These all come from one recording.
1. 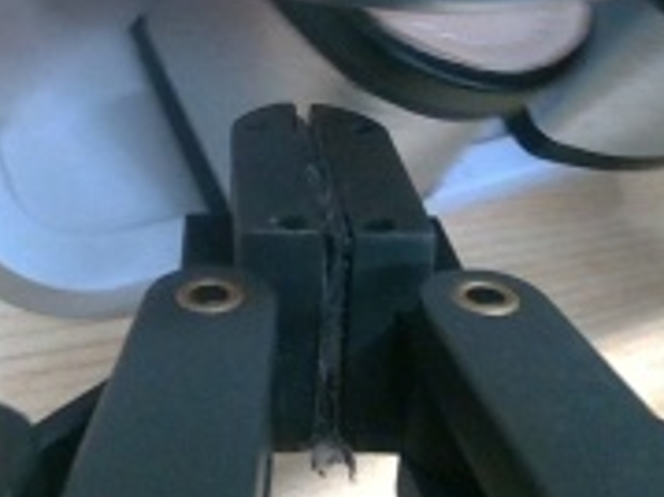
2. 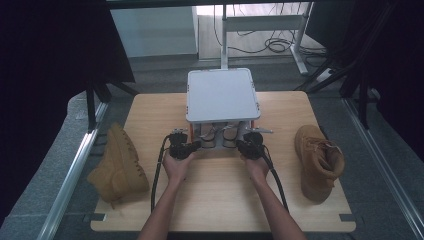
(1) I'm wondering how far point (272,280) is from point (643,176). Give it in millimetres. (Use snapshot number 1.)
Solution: 164
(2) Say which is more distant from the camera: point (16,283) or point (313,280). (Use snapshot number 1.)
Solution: point (16,283)
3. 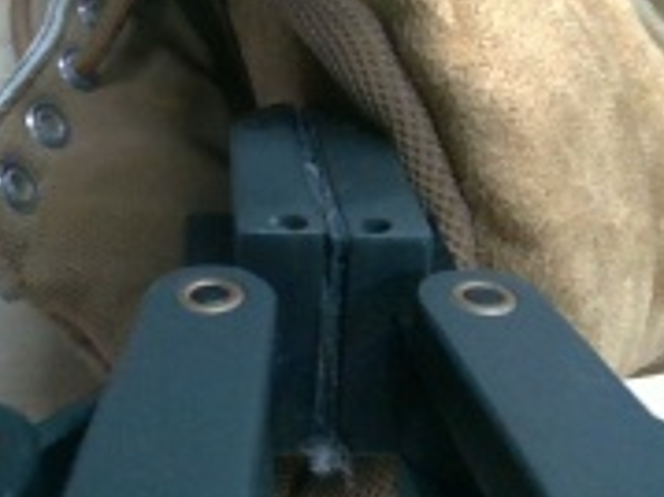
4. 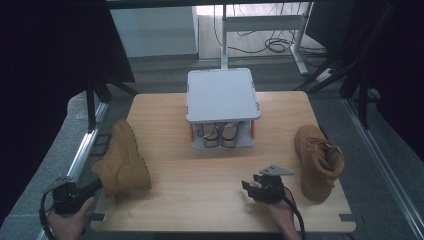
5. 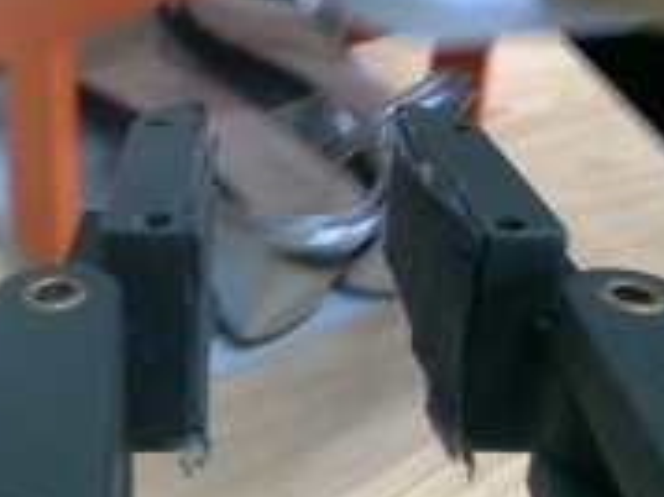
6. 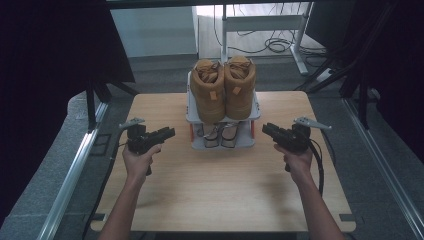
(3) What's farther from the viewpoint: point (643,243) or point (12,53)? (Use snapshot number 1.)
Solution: point (643,243)
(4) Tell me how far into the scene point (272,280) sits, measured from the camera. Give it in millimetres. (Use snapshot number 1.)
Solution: 79
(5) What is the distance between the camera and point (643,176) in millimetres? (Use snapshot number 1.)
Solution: 217
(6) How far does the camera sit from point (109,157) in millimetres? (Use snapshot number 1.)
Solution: 137
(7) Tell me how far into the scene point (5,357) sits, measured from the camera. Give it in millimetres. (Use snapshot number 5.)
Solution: 65
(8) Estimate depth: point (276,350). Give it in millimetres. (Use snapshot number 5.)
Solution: 304
